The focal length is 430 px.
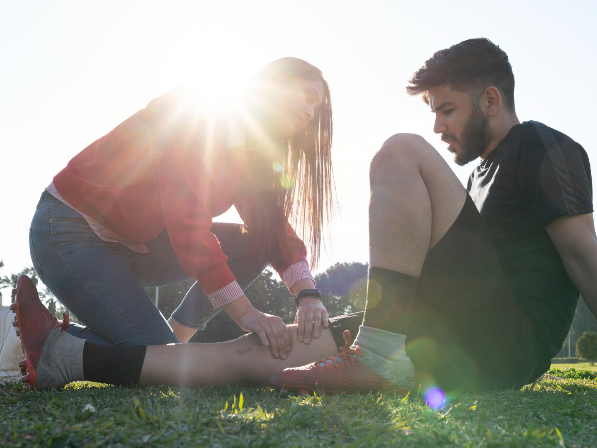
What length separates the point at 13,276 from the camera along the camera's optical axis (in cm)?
6163

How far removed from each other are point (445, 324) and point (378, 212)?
2.31 ft

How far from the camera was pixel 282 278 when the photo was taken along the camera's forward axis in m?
3.52

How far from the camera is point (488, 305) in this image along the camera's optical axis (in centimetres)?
216

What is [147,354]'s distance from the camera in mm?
2576

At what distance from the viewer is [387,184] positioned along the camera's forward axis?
2.18m

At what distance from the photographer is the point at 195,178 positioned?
2.96m

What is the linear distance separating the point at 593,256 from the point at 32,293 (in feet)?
10.6

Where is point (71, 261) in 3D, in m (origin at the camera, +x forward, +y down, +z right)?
(3.10, 0.26, -1.55)

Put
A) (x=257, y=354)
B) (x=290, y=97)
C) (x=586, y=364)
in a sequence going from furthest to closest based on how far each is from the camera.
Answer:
(x=586, y=364) > (x=290, y=97) > (x=257, y=354)

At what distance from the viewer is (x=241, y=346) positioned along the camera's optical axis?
101 inches

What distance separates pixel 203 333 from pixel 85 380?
25.0 meters

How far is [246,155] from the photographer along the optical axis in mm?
3589

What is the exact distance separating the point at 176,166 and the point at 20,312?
49.0 inches

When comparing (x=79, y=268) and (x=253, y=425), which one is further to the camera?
(x=79, y=268)

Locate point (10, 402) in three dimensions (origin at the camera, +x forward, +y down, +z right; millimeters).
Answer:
(2215, 873, -1397)

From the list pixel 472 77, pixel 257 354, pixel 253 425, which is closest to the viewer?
pixel 253 425

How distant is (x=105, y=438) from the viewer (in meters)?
1.28

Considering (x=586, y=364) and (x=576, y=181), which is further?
(x=586, y=364)

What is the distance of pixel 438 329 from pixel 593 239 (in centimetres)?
90

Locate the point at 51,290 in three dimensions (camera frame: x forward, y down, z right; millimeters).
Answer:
(3247, 481, -1772)

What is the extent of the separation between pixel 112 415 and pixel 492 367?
6.05ft

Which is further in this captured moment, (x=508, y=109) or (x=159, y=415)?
(x=508, y=109)
